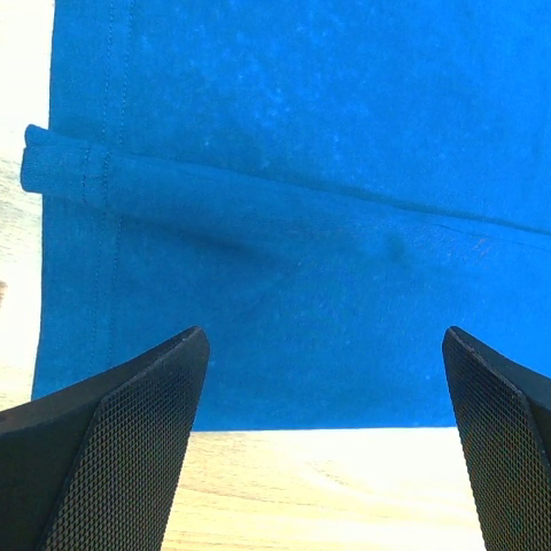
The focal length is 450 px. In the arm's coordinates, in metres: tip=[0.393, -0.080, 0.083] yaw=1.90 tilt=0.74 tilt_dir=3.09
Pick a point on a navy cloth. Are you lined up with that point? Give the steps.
Navy cloth: pixel (324, 183)
Where the gripper would land if it went straight down: (282, 294)
Offset right in the image ≈ 0.020 m
Offset up in the image ≈ 0.051 m
Image right, in the arm's axes = (cos(yaw), sin(yaw)) = (cos(1.90), sin(1.90)) = (-0.323, 0.946)
Image up, in the arm's axes = (-sin(yaw), cos(yaw)) = (-0.946, -0.323)
Move = offset right × image right + offset up × image up = 0.020 × (-0.323, 0.946) + 0.051 × (-0.946, -0.323) = (-0.055, 0.002) m
New position = tip + move = (0.393, -0.080) + (-0.055, 0.002) = (0.338, -0.078) m
Distance to move = √((-0.055)² + 0.002²) = 0.055 m
Lined up (within 0.02 m)? 0.055 ≥ 0.02, so no
